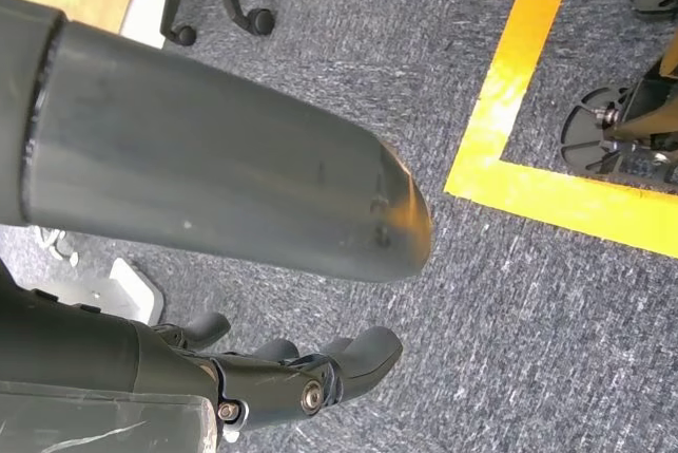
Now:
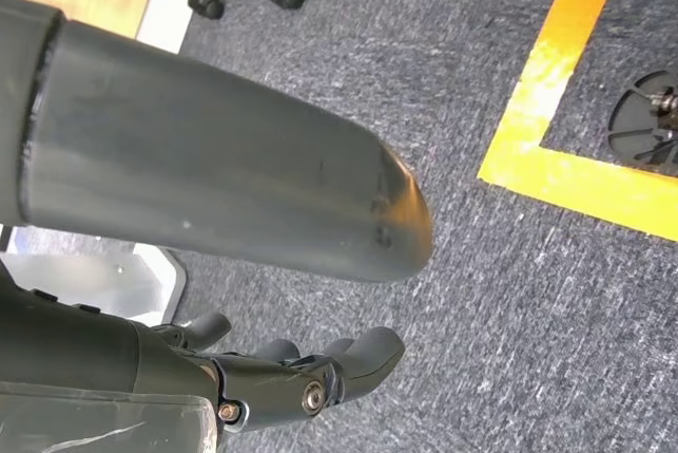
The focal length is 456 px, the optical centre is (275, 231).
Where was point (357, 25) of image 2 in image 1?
[325, 50]
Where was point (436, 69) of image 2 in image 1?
[400, 89]
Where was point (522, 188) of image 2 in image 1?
[486, 200]
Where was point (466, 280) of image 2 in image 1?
[438, 290]
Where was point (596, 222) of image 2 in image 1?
[555, 229]
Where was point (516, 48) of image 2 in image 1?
[473, 68]
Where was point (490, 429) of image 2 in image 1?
[468, 435]
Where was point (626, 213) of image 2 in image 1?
[582, 220]
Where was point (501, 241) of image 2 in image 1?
[469, 251]
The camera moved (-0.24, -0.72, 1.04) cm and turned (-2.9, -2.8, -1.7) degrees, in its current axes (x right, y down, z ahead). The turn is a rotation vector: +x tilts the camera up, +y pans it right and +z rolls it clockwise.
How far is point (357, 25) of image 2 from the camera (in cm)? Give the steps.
Match in image 1: (325, 50)
Lens distortion: small
With the camera's turn undone = (325, 50) rotated by (2.9, 2.8, 1.7) degrees = (355, 23)
Parallax in x = 355 - 357 = -2 px, too small to triangulate
Depth by eye: about 76.0 cm
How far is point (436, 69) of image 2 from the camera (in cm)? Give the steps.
Match in image 1: (400, 89)
Lens distortion: small
With the camera's turn undone = (400, 89) rotated by (2.9, 2.8, 1.7) degrees = (431, 65)
Parallax in x = 431 - 436 = -5 px, too small to triangulate
Depth by eye: about 63.9 cm
